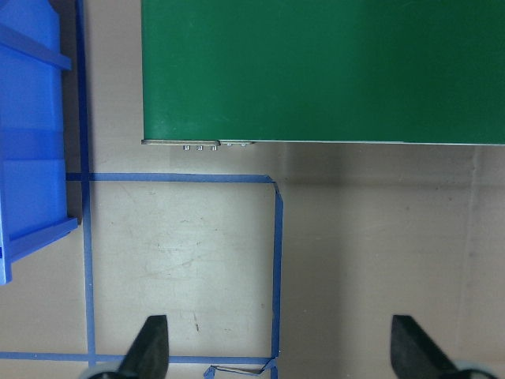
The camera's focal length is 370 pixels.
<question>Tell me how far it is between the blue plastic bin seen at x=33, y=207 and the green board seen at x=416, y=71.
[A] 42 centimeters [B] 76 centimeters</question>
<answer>[A]</answer>
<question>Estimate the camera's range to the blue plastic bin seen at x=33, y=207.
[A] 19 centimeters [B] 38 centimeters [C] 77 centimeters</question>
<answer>[B]</answer>
